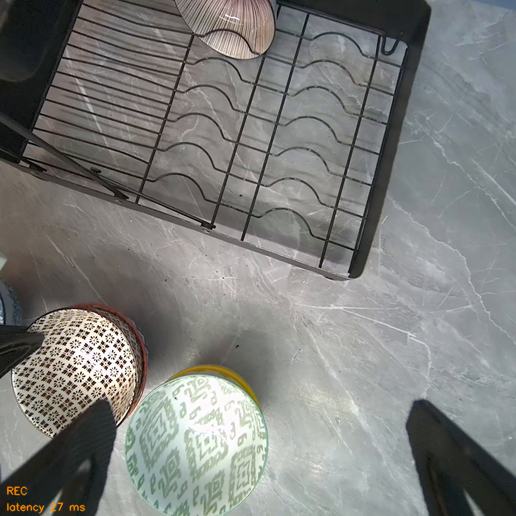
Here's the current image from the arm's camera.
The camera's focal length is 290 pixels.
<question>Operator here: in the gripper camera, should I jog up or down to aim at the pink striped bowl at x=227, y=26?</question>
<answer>up</answer>
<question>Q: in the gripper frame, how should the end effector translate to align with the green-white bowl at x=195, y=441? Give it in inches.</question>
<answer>left 2.6 in and down 7.7 in</answer>
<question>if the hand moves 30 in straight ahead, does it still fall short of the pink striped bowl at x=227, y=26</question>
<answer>no</answer>
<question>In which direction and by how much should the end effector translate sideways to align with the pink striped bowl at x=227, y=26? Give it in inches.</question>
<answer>left 1.6 in</answer>
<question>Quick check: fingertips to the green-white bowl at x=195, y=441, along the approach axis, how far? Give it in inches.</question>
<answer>roughly 4.4 in</answer>
